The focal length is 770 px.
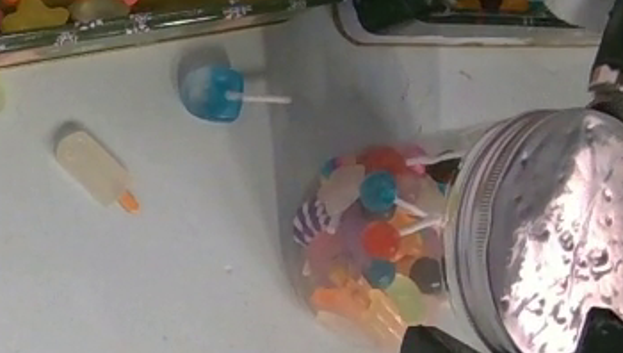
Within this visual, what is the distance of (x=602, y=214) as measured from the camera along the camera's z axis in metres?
0.25

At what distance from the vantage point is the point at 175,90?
0.28 meters

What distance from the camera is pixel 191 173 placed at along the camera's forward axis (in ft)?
0.94

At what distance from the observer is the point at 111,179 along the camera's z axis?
26.7 centimetres

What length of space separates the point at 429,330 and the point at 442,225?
10.7cm

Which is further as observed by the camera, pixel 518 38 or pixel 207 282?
pixel 518 38

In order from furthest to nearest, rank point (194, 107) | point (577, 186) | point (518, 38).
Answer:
point (518, 38), point (194, 107), point (577, 186)

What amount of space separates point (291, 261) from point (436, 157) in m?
0.07

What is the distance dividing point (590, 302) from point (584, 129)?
0.05 metres

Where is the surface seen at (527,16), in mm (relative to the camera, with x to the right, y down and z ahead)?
(80, -59, 313)

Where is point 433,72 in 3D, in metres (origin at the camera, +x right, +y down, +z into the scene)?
(0.052, -0.045, 0.355)

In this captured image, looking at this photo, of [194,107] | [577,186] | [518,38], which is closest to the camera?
[577,186]

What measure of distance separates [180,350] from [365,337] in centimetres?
7.1

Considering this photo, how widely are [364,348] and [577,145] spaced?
0.421 feet

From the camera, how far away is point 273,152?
1.009ft

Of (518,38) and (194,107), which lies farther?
(518,38)

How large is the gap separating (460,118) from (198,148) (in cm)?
13.2

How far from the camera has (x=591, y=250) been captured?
0.25 m

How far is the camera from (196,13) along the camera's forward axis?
0.24 m

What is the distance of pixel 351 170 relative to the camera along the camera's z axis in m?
0.30

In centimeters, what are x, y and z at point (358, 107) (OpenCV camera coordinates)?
(1.8, -2.8, 33.1)

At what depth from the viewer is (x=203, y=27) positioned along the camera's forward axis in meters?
0.27
